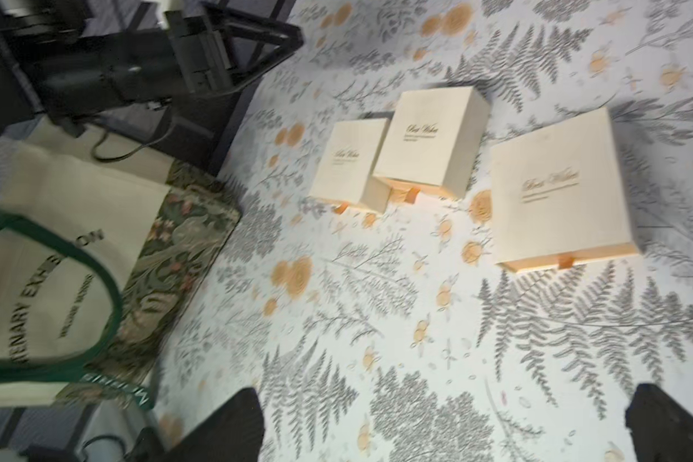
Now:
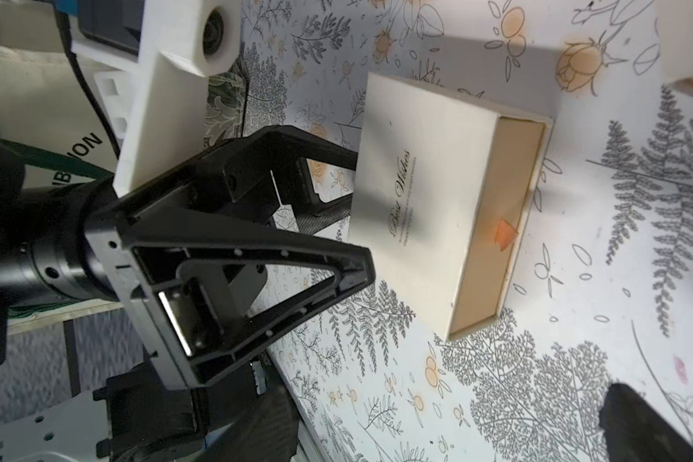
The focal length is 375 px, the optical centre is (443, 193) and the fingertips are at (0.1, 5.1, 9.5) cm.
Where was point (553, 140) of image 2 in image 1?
[457, 284]
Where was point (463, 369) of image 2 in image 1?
[389, 429]
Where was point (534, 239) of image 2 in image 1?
[443, 336]
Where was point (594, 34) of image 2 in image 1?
[479, 240]
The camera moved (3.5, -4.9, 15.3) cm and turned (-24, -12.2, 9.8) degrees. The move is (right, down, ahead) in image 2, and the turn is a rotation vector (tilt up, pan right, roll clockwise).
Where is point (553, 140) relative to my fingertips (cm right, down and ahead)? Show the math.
Match in image 1: (457, 284)
Lens distortion: small, but non-square pixels can throw off triangulation
Estimated depth ≈ 15.3 cm
Right of the camera ≈ 4.5 cm
Down from the camera ≈ -2.0 cm
Offset = (right, down, depth) - fingertips = (4.5, -2.0, 15.3) - (0.1, 5.1, 9.5) = (4.4, -7.1, 5.8) cm
Would the fingertips close on that exact spot? no
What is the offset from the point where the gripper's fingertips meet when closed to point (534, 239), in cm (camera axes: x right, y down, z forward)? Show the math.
Match in image 1: (443, 336)
Lens distortion: small, but non-square pixels can throw off triangulation
Estimated depth ≈ 16.3 cm
Right of the camera ≈ 4.0 cm
Down from the camera ≈ 1.8 cm
Offset = (right, down, depth) - fingertips = (4.0, 1.8, 16.3) - (0.1, 5.1, 9.5) = (3.9, -3.3, 6.8) cm
Would the fingertips close on that exact spot? no
